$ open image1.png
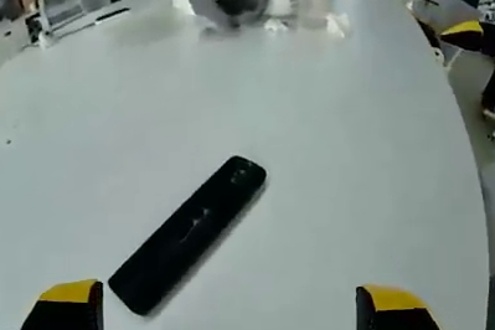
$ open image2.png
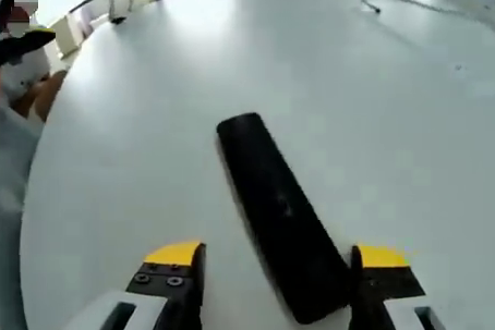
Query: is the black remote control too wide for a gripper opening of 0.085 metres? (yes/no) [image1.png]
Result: No
